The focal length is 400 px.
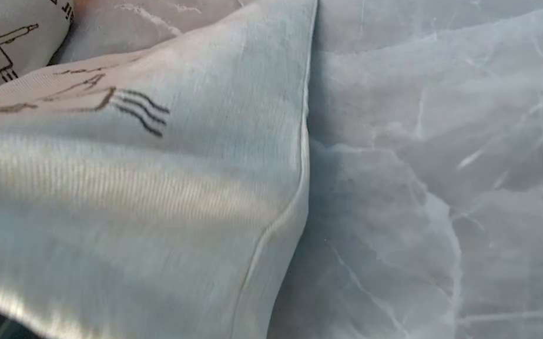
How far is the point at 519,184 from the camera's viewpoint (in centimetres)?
15.9

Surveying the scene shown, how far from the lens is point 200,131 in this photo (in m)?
0.150

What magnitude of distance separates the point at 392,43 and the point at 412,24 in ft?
0.042

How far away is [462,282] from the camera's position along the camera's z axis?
0.517 feet

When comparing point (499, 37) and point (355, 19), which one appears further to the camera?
point (355, 19)

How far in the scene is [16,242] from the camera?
0.093 m

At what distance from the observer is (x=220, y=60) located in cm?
17.8

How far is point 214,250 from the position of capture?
131 millimetres

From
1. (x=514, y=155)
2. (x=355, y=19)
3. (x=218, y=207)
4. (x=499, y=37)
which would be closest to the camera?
(x=218, y=207)

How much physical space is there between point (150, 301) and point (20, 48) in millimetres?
360

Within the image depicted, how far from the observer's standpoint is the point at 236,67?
179mm

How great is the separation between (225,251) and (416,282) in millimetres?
88

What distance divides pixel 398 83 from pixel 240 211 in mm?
113

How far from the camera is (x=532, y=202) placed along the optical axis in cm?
15.4

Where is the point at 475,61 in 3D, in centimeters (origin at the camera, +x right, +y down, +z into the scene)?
(9.6, -4.6, 18.7)

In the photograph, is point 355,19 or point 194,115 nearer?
point 194,115

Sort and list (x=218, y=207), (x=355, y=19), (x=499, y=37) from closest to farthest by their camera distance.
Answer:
(x=218, y=207) → (x=499, y=37) → (x=355, y=19)

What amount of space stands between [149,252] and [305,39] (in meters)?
0.162

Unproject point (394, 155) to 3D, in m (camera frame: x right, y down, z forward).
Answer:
(0.060, -0.006, 0.193)

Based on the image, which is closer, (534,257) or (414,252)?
(534,257)

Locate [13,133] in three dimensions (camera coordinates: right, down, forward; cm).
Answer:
(-6.6, -0.8, 10.4)

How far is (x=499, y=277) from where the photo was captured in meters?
0.151

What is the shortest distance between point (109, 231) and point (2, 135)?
0.109 feet
